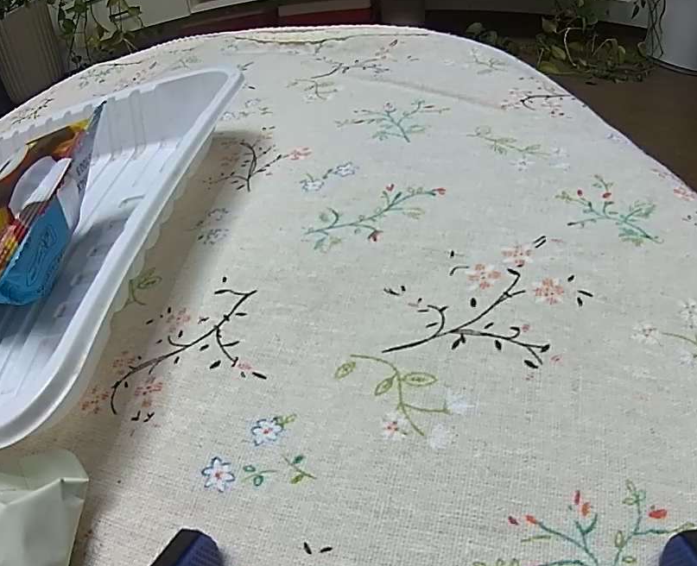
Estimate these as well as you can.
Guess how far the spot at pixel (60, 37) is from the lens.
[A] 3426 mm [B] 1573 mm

B

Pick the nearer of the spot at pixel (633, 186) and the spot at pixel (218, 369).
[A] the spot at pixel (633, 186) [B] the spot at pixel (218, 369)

B

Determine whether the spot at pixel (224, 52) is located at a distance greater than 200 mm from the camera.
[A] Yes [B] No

A

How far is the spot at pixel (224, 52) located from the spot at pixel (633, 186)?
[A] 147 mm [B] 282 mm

B

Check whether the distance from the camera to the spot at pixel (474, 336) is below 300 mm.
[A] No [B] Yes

B

